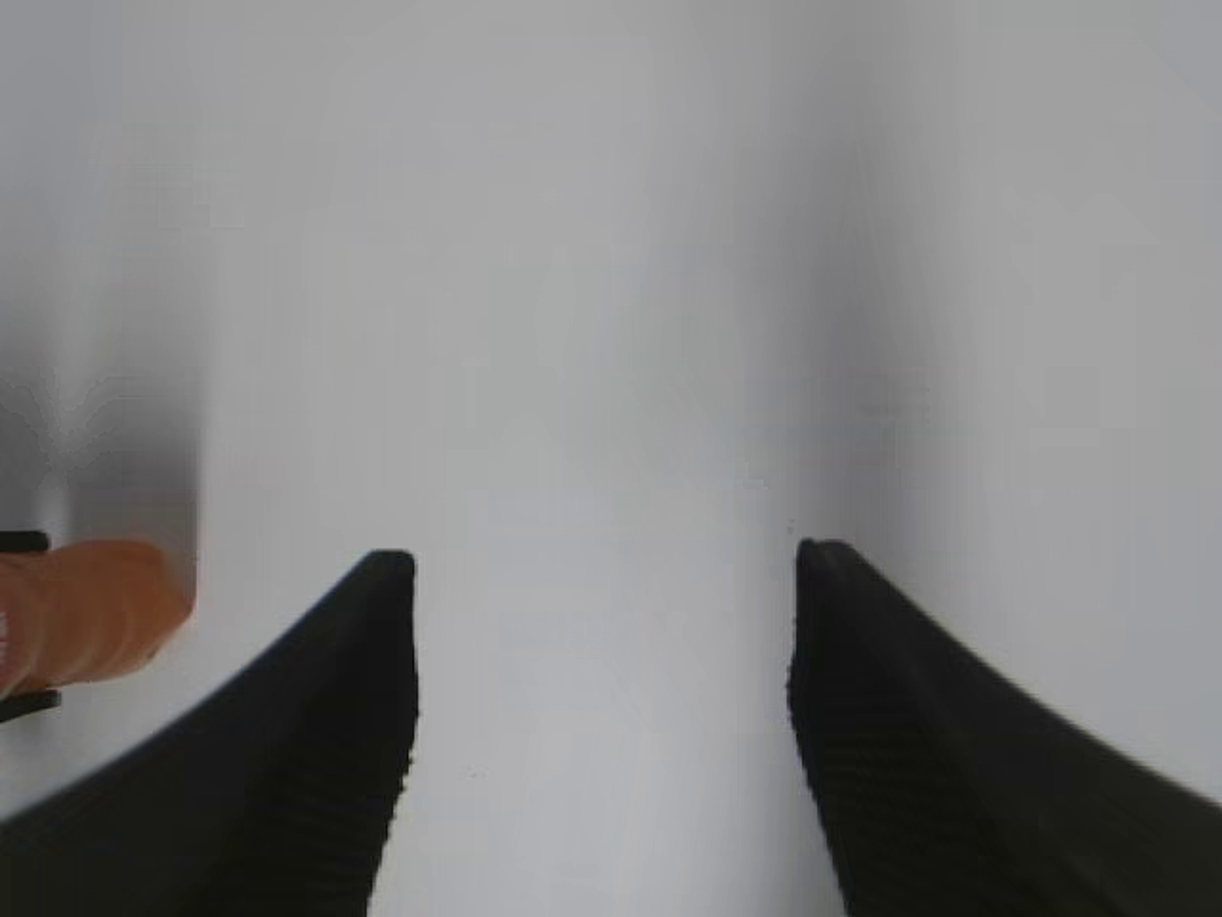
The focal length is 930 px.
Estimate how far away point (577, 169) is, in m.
0.428
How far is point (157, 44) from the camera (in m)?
0.449
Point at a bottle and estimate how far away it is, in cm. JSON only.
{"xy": [90, 610], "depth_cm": 37.8}
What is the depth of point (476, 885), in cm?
41.1
